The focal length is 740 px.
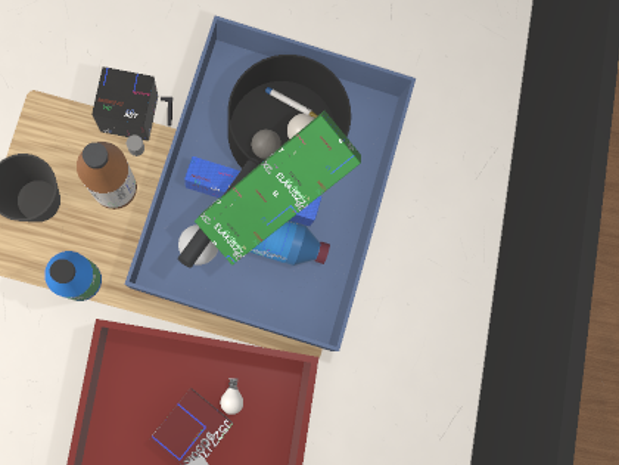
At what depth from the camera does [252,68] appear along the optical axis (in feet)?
3.32

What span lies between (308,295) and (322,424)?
18.1cm

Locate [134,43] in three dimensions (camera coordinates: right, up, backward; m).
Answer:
(-0.263, 0.285, -1.092)

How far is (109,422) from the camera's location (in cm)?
100.5

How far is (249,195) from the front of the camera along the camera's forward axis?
92.4 cm

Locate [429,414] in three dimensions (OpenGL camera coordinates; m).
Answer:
(0.170, -0.258, -1.071)

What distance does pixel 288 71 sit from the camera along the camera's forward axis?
3.514 feet

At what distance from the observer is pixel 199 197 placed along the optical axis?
106.8cm

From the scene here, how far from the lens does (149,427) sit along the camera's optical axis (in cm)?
101.2

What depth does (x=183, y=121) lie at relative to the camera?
1.02 m

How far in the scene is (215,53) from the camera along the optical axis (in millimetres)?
1103

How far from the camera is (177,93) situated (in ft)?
3.57

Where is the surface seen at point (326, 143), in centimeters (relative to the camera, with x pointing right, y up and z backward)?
(2.0, 10.8, -90.1)
